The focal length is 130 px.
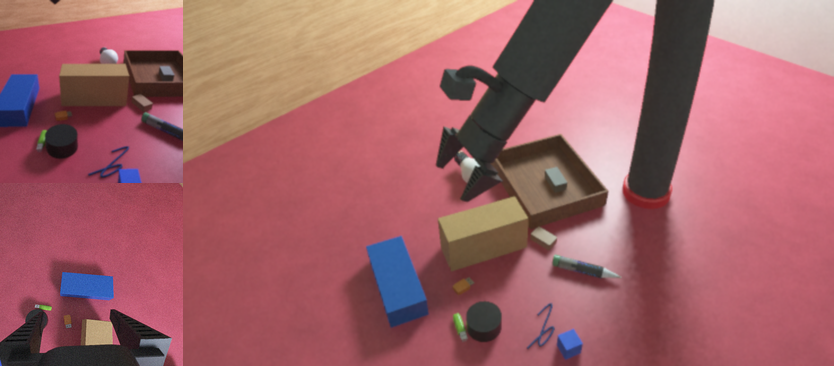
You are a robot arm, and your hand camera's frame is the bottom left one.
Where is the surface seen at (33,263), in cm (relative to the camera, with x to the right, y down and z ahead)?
(-17.9, -3.5, 36.5)

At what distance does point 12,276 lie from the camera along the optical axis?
338 millimetres

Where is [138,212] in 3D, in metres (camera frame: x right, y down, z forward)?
(0.168, -0.228, 0.515)

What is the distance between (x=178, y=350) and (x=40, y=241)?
48.6 centimetres

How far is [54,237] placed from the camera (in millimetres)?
411

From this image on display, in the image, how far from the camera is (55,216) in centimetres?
44.1

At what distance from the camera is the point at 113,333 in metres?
0.344

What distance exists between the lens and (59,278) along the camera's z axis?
14.38 inches

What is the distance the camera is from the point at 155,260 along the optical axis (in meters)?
0.450

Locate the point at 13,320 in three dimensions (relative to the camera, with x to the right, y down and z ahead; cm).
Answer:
(-20.3, 11.9, 30.1)

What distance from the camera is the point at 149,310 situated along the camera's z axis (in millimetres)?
386

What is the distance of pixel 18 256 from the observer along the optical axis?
364 millimetres

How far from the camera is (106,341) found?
0.267m
